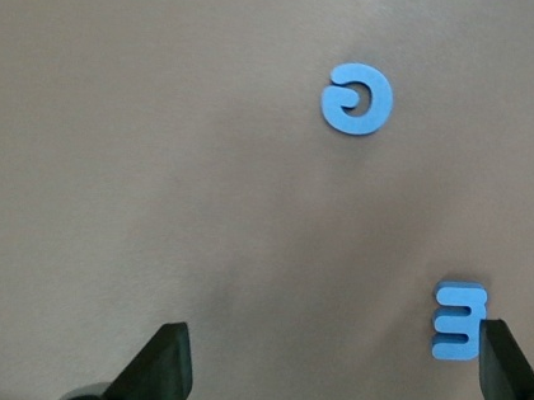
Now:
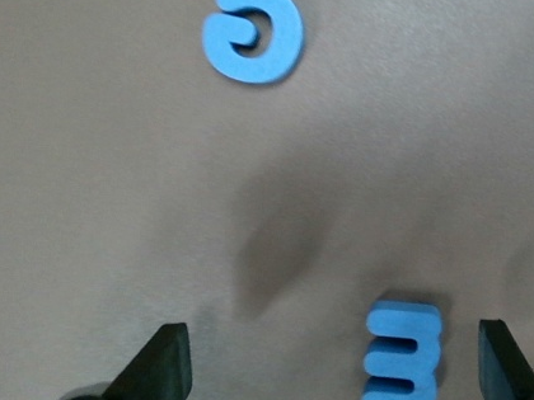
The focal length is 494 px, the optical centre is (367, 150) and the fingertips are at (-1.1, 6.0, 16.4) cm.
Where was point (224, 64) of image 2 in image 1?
[334, 120]
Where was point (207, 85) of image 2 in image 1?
[320, 134]
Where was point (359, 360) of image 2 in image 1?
[430, 322]
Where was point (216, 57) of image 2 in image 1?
[329, 115]
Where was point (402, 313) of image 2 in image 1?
[460, 289]
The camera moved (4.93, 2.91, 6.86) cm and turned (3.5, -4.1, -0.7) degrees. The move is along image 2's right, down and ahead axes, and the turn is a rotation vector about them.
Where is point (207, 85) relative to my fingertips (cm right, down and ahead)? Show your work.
In image 1: (320, 134)
Lens distortion: small
Without the rotation = (320, 134) rotated by (-3.5, 4.1, 0.7) degrees = (356, 164)
Disparity in x = 356 - 207 = 149 px
Pixels from centre = 356 - 367 = -11 px
Depth = (focal length * move right - pixels from centre * move ahead) / disparity = (494 * 4.93 - (-11) * 6.86) / 149 = (2435.42 - (-75.46)) / 149 = 2510.88 / 149 = 16.9 cm
Right of the camera = (x - centre x) * depth / focal length = (207 - 367) * 16.9 / 494 = -5.5 cm
Down from the camera = (y - centre y) * depth / focal length = (85 - 150) * 16.9 / 494 = -2.2 cm
From the fingertips = (right, down, depth) - fingertips = (-5.5, -2.2, 16.9) - (-1.1, 6.0, 16.4) = (-4.4, -8.2, 0.5) cm
Is that point where the fingertips would close? no
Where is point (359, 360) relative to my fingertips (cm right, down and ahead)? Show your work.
In image 1: (430, 322)
Lens distortion: small
Without the rotation = (430, 322) rotated by (-3.5, 4.1, 0.7) degrees = (466, 360)
Disparity in x = 466 - 359 = 107 px
Pixels from centre = 466 - 367 = 99 px
Depth = (focal length * move right - pixels from centre * move ahead) / disparity = (494 * 4.93 - 99 * 6.86) / 107 = (2435.42 - 679.14) / 107 = 1756.28 / 107 = 16.4 cm
Right of the camera = (x - centre x) * depth / focal length = (359 - 367) * 16.4 / 494 = -0.3 cm
Down from the camera = (y - centre y) * depth / focal length = (360 - 150) * 16.4 / 494 = 7.0 cm
From the fingertips = (right, down, depth) - fingertips = (-0.3, 7.0, 16.4) - (-1.1, 6.0, 16.4) = (0.8, 1.0, 0.0) cm
Is that point where the fingertips would close? maybe
